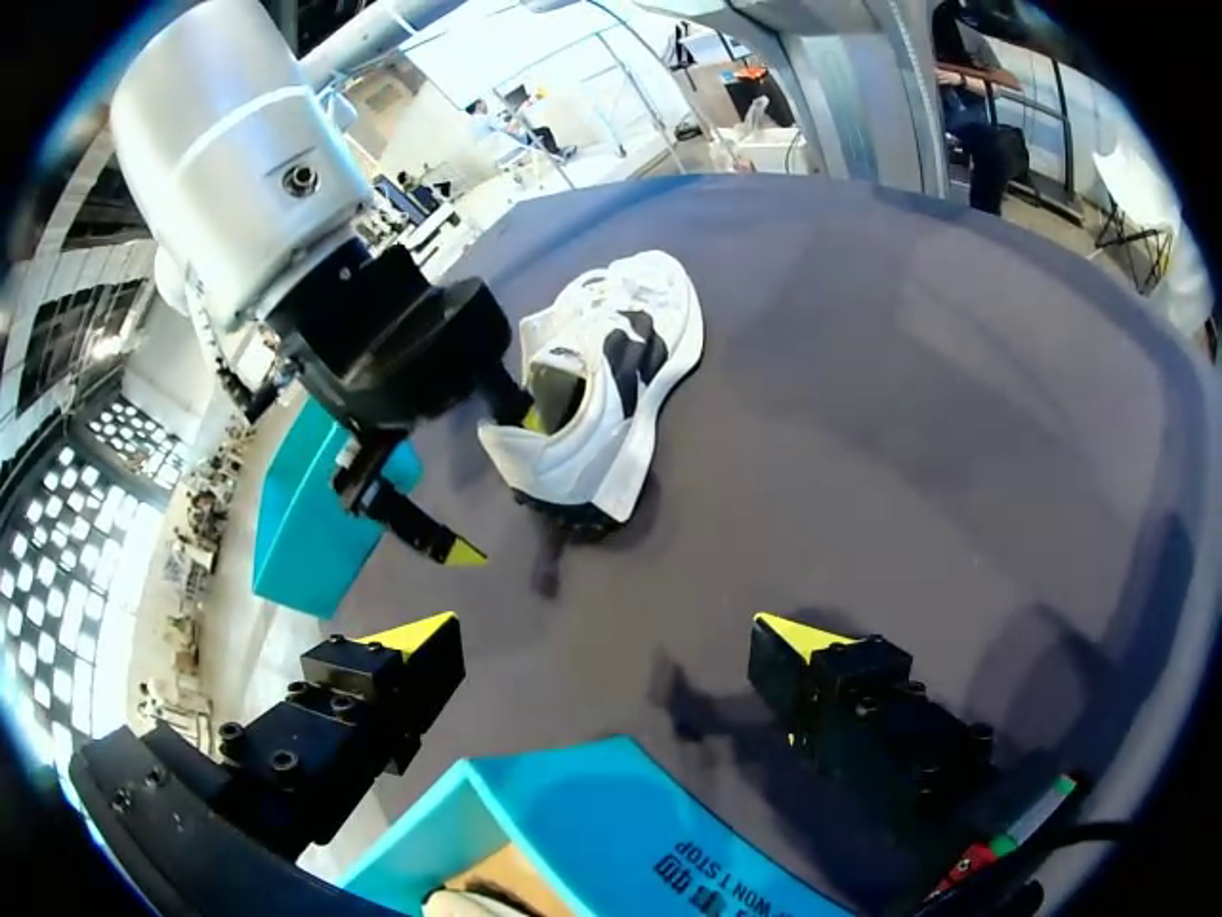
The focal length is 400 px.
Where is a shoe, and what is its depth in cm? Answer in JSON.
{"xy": [617, 339], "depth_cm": 29.4}
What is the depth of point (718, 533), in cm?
26.9
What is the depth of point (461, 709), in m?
0.300
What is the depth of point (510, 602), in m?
0.329
